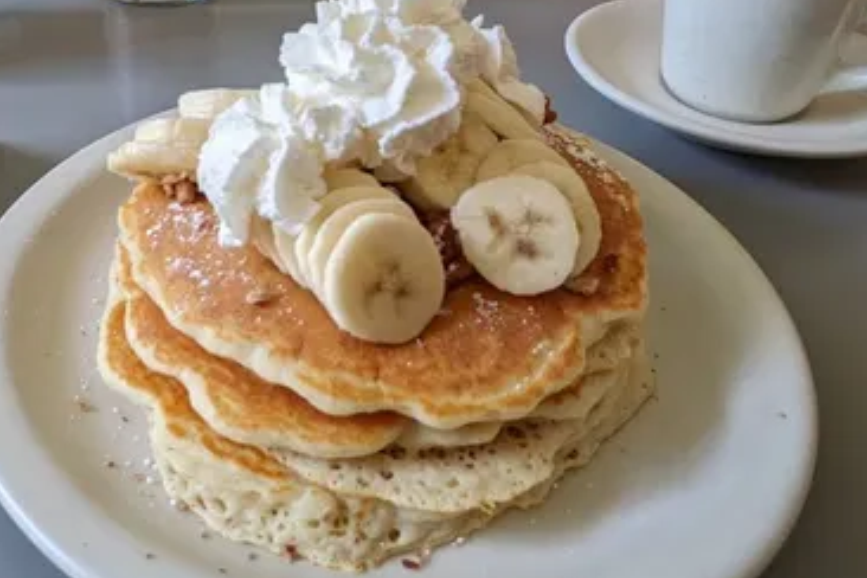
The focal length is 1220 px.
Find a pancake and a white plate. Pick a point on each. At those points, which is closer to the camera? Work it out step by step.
Pancake: pixel (311, 505), depth ~ 32.6 cm
White plate: pixel (806, 133), depth ~ 47.8 cm
Compare the depths: 32.6 < 47.8
Answer: pancake
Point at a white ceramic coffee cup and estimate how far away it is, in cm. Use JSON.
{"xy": [778, 8], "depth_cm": 45.7}
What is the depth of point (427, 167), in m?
0.384
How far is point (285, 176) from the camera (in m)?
0.361
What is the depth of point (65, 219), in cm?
43.2
